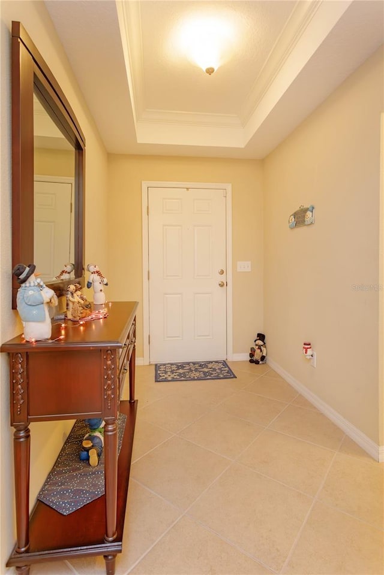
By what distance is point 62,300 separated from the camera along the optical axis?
154cm

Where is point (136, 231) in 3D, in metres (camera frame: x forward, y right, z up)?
(3.30, -0.64, 0.65)

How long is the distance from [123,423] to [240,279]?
214 cm

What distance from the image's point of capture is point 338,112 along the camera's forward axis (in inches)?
79.7

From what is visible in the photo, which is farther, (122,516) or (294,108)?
(294,108)

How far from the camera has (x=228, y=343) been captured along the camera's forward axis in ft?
11.5

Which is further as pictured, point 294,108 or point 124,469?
point 294,108

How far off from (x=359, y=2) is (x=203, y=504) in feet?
8.26

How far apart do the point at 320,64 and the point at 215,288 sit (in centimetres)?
224

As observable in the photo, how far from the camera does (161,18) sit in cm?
175

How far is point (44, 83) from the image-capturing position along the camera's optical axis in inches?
48.1

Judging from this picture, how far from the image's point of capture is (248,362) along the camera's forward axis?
3445 millimetres

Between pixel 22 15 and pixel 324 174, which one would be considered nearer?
pixel 22 15

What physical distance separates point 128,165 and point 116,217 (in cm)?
60

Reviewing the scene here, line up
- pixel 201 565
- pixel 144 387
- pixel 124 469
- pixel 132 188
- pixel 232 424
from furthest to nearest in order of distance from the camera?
1. pixel 132 188
2. pixel 144 387
3. pixel 232 424
4. pixel 124 469
5. pixel 201 565

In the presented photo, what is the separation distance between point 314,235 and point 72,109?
1.97 m

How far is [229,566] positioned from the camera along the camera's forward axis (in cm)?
109

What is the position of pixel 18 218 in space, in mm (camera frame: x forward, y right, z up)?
(1022, -619, 245)

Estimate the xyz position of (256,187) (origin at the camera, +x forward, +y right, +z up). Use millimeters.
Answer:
(3473, 780, 1216)

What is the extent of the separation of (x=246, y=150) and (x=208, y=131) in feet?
1.52

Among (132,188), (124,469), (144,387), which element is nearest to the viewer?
(124,469)

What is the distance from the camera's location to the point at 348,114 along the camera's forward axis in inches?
75.2

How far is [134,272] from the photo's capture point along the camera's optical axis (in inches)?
131
